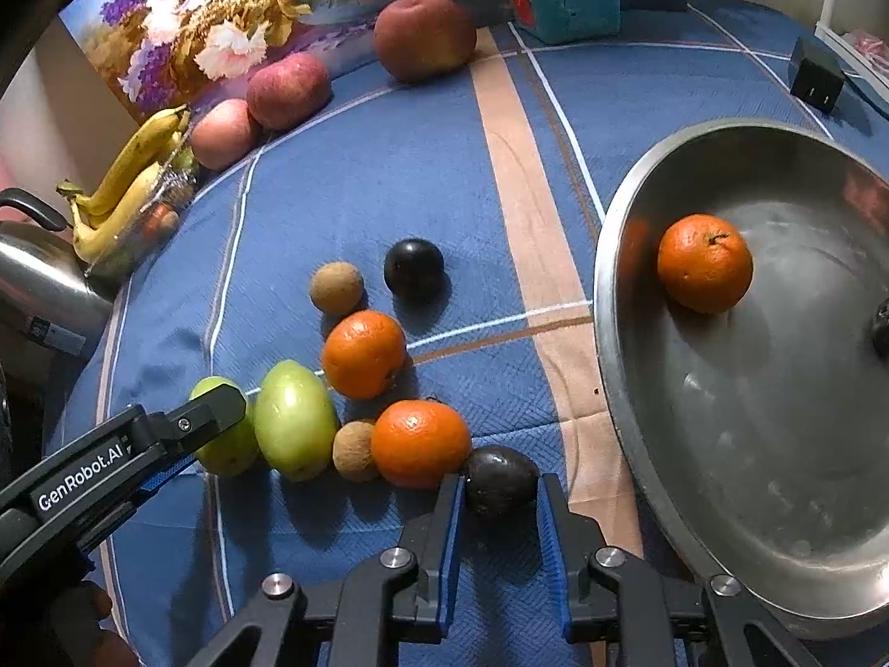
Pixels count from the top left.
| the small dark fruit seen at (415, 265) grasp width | 27 millimeters |
